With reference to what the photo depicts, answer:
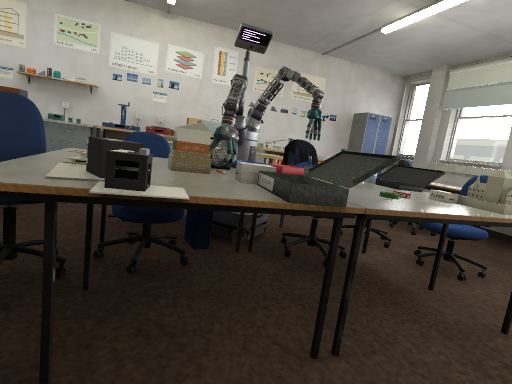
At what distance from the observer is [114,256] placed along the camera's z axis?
6.892 ft

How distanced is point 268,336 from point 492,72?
5.472 m

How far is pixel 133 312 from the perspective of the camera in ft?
4.884

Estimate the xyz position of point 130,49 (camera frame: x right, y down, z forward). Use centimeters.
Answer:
(-195.8, -222.3, 474.2)

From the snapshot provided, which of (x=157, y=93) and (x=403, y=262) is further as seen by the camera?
(x=157, y=93)

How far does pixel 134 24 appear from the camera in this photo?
4699 mm

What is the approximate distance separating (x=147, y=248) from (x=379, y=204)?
1.733 meters

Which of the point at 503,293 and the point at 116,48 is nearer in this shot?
the point at 503,293

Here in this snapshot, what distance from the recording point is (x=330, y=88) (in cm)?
597.9

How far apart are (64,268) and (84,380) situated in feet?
2.845

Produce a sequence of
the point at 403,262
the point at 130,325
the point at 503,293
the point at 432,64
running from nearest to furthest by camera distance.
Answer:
the point at 130,325
the point at 503,293
the point at 403,262
the point at 432,64

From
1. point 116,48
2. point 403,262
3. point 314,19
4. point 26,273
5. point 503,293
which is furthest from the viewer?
point 116,48

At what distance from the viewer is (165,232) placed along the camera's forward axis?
9.051 feet

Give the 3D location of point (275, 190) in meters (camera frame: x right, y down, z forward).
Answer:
(0.076, -0.006, 1.191)

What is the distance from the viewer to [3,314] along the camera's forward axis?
4.408ft

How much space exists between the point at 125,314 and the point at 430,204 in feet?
5.390

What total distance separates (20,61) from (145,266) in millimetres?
4215

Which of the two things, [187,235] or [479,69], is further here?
[479,69]

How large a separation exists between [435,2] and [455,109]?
2.597 m

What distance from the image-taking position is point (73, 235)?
2.383 meters

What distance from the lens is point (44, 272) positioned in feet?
3.008

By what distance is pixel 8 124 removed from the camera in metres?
1.802

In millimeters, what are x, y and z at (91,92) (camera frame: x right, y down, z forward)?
(-2530, -1530, 4675)
